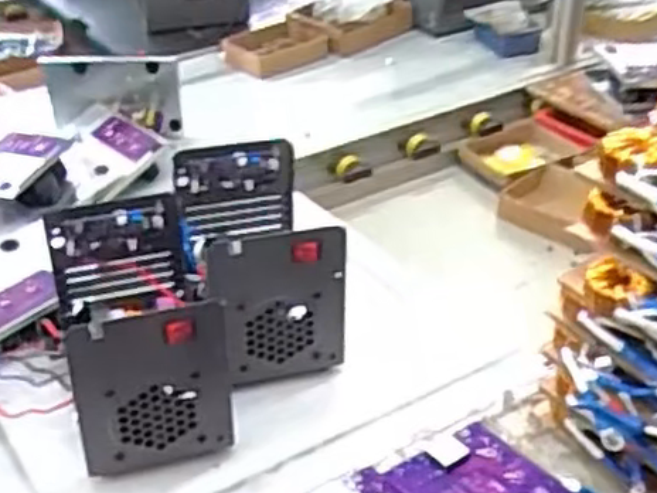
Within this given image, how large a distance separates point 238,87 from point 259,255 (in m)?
0.915

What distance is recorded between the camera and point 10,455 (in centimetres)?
94.5

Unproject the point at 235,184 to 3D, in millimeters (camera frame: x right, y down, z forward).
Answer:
(-112, -74, 1132)

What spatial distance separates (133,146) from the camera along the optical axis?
1433 mm

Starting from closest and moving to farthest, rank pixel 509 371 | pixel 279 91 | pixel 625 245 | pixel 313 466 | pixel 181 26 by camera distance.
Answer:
pixel 625 245 → pixel 313 466 → pixel 509 371 → pixel 279 91 → pixel 181 26

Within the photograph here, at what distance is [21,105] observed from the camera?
1.749 m

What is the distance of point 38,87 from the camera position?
67.55 inches

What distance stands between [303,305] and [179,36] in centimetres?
112.5

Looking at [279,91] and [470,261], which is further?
[279,91]

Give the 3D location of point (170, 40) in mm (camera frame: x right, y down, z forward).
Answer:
(-331, -432, 1968)

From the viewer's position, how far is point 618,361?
874mm

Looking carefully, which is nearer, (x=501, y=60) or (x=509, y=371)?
(x=509, y=371)

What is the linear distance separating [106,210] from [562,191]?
820 mm

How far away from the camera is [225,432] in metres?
0.938

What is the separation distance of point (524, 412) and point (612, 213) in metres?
0.261

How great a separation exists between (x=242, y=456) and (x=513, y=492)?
265mm

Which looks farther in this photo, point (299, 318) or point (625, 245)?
point (299, 318)

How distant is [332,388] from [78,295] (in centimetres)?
30.6

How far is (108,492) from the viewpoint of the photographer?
2.991 feet

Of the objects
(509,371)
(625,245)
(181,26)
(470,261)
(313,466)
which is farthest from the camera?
(181,26)

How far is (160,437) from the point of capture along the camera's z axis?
90.8cm

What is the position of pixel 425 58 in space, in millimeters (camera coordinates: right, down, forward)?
(185, -361, 1842)

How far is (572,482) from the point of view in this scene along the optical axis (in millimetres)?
905
